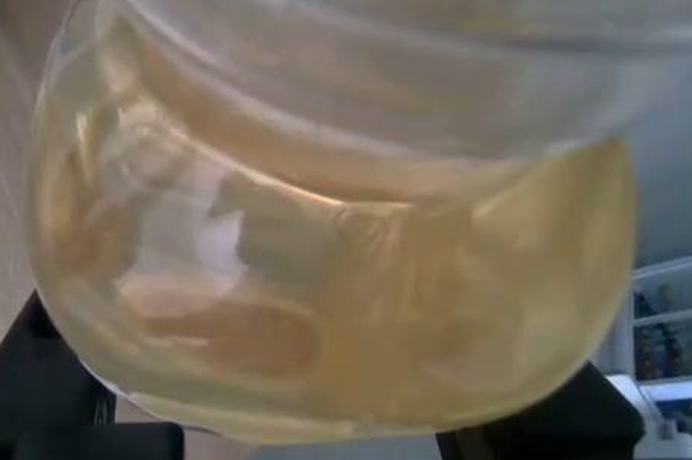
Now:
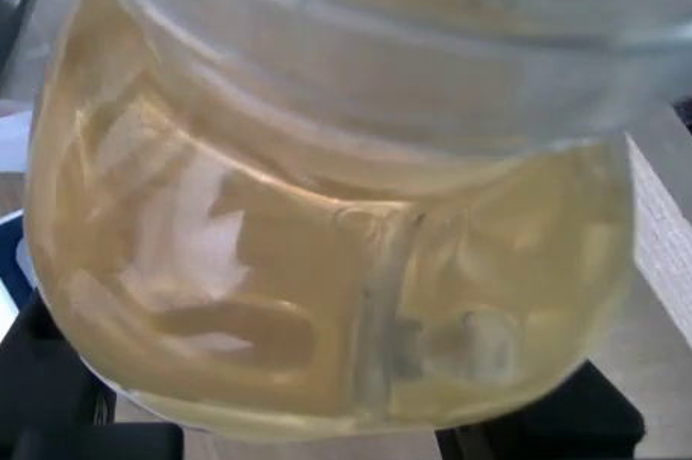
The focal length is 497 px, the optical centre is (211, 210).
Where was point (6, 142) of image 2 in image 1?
out of view
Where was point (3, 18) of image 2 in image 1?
out of view
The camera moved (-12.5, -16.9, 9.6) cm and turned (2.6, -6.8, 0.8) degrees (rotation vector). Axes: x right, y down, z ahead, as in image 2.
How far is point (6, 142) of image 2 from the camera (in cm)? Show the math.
Match in image 1: out of view, so can't triangulate
Depth: about 25.7 cm
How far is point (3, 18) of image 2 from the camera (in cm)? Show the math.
Match in image 1: out of view, so can't triangulate
Depth: about 28.0 cm
